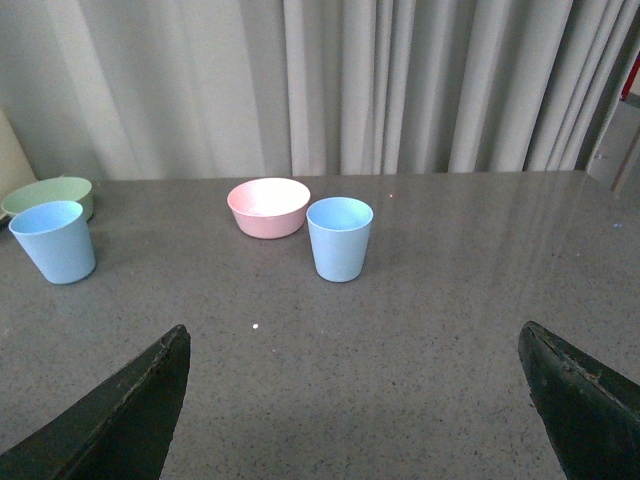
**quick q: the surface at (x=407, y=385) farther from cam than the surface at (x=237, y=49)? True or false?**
False

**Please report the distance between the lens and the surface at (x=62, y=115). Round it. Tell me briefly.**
It's 69 centimeters away.

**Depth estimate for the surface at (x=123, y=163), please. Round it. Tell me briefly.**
Roughly 72 centimeters.

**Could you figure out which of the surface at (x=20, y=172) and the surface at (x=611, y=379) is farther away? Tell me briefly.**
That would be the surface at (x=20, y=172).

